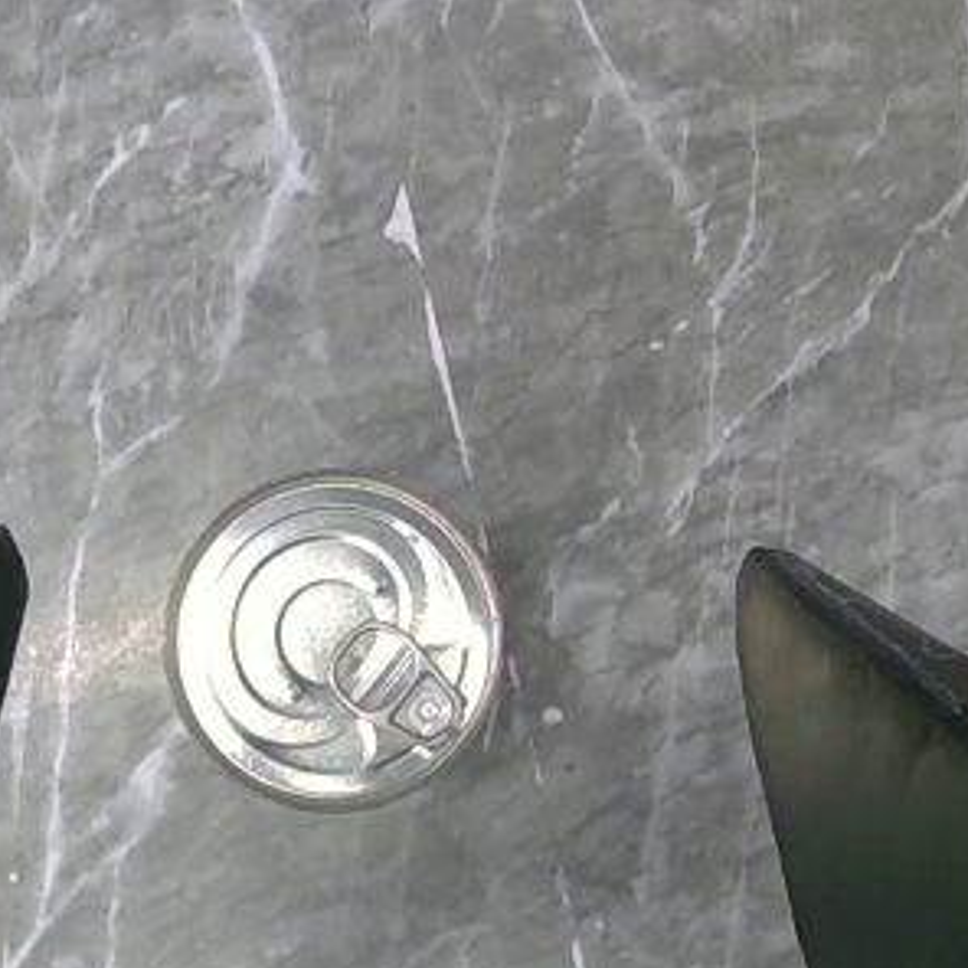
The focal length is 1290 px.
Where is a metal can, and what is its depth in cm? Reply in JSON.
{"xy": [331, 616], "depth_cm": 28.4}
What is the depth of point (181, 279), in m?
0.409
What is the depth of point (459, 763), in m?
0.382
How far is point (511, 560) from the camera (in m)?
0.396
